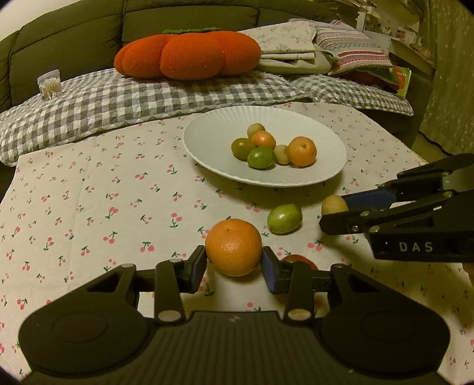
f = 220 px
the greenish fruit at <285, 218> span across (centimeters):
3.4
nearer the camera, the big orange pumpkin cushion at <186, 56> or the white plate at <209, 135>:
white plate
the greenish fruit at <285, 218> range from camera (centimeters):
19.6
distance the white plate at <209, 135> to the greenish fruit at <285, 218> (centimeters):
16.4
